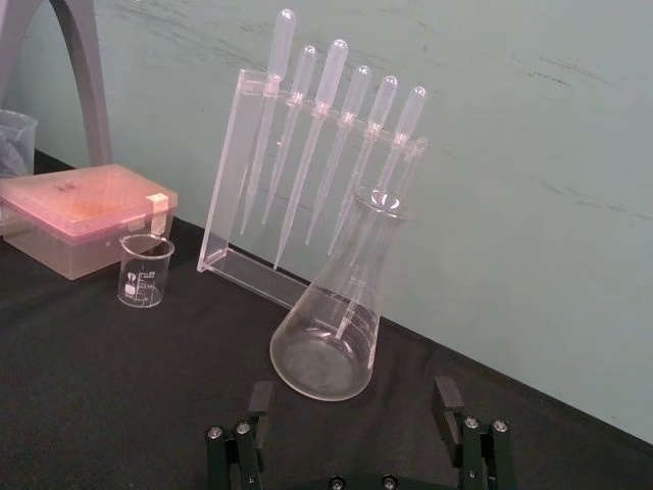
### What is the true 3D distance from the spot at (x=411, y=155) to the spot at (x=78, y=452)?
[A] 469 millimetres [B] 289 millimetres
B

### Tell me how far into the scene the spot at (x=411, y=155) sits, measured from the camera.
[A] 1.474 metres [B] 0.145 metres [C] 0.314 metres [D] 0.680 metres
C

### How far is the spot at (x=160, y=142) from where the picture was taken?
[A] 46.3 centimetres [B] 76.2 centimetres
B

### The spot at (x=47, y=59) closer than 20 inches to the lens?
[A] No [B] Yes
A

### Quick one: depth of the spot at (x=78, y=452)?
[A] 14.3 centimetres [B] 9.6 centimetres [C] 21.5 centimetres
C

